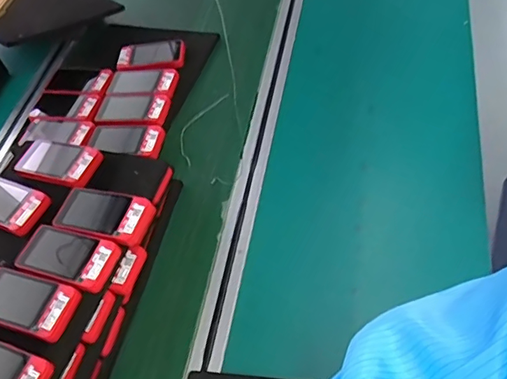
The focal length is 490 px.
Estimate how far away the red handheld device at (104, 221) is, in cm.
62.2
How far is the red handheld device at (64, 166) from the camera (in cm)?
69.5
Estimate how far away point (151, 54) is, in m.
0.889
